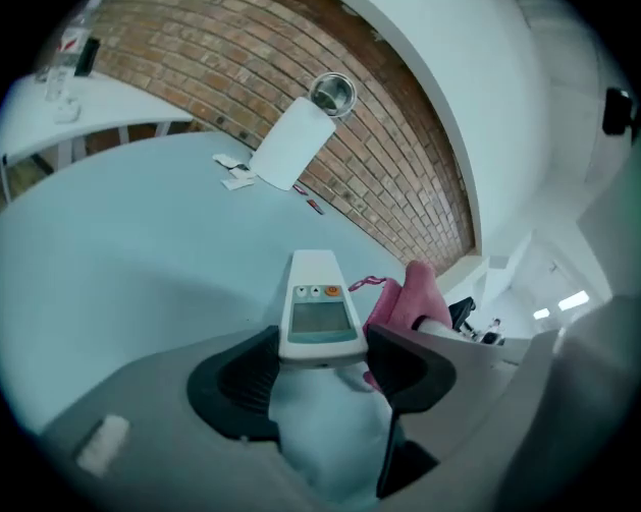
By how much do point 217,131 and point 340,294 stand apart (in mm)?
636

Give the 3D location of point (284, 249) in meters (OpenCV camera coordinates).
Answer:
(-0.051, -0.009, 0.217)

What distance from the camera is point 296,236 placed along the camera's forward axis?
10.46 inches

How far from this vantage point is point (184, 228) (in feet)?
0.407

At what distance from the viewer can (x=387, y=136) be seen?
52.0cm

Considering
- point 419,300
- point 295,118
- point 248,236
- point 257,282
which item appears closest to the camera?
point 419,300

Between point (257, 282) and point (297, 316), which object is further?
point (257, 282)

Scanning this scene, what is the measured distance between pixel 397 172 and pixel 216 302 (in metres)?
0.823

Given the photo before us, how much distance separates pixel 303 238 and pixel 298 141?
236mm

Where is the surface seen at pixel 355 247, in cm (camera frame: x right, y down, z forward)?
(10.7, -2.5, 46.5)

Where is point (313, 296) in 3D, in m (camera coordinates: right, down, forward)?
(-0.005, 0.030, 0.112)

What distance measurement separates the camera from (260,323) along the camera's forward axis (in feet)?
0.398

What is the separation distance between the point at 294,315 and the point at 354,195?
692 millimetres

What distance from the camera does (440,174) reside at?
0.661 m

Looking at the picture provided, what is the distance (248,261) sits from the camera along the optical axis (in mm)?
158

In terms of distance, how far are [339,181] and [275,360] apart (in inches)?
26.85

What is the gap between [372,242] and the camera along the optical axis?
2.443 ft

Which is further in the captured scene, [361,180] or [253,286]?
[361,180]

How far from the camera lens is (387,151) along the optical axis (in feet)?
1.842

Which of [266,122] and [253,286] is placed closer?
[253,286]

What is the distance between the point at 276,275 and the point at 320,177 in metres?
0.559

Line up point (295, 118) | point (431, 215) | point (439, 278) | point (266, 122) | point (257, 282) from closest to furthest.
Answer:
point (257, 282), point (295, 118), point (266, 122), point (431, 215), point (439, 278)

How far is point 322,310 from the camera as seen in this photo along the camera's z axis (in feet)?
0.337
